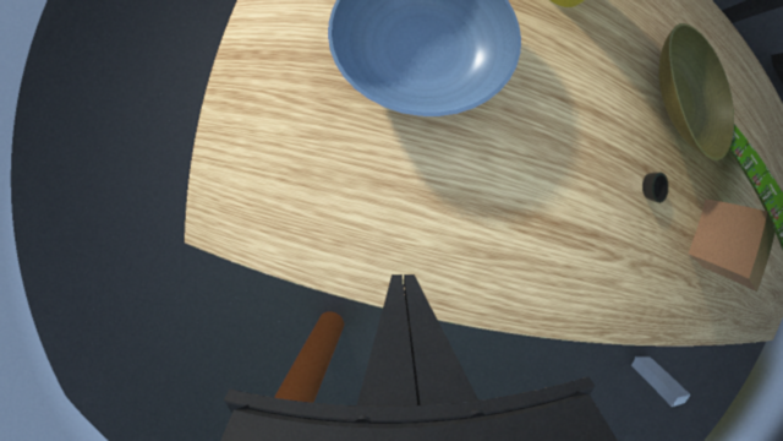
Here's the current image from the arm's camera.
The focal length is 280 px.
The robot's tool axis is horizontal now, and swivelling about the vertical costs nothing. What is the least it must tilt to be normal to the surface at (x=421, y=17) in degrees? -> 88 deg
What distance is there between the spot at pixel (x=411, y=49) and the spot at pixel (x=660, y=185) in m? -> 0.302 meters
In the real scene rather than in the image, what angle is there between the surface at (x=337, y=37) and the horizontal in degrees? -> 70 deg
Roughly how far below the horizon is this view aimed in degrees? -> 79 deg
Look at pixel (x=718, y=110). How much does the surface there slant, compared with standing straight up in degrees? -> 31 deg
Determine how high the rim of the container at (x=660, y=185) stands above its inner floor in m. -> 0.013 meters
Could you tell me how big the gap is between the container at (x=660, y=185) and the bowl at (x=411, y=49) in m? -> 0.195 meters
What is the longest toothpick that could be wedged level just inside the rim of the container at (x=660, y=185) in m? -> 0.027 meters
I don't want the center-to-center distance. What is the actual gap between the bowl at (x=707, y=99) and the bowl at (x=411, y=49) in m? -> 0.174 meters
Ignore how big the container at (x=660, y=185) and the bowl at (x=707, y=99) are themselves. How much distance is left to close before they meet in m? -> 0.049 meters
